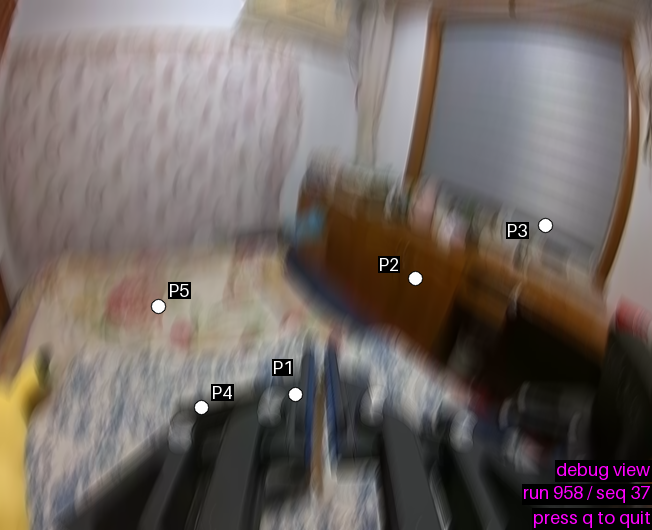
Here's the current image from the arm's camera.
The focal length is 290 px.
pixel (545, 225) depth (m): 1.29
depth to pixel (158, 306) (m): 0.95
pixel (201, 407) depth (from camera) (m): 0.29
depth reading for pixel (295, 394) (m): 0.09
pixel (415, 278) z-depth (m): 1.54
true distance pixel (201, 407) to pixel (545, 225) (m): 1.77
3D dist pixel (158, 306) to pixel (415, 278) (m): 1.27
